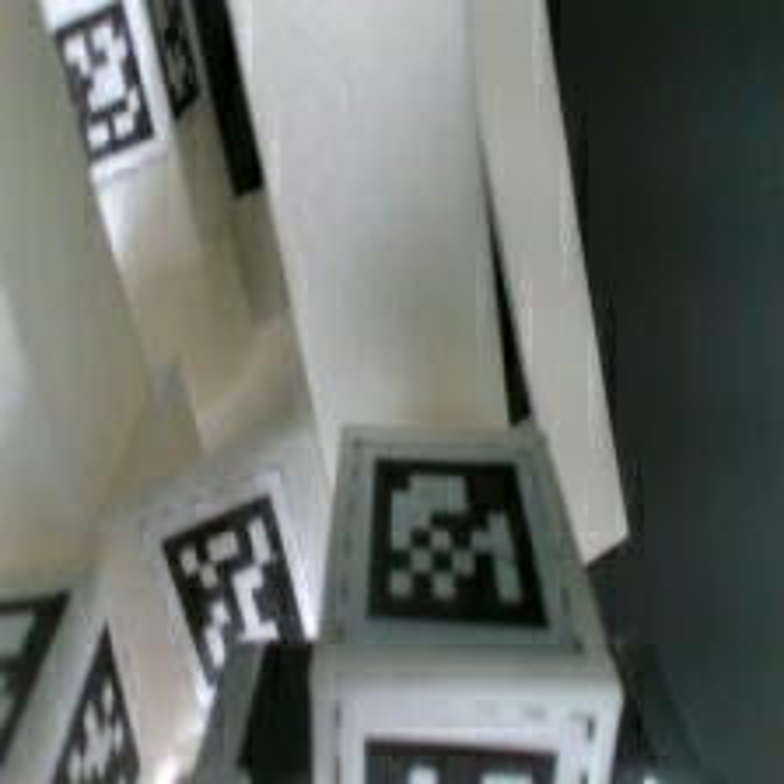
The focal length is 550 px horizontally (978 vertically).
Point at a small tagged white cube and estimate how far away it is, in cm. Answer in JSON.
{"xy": [463, 642], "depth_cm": 6.2}
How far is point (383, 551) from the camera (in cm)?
6.9
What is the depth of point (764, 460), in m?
0.21
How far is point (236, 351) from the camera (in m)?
0.17
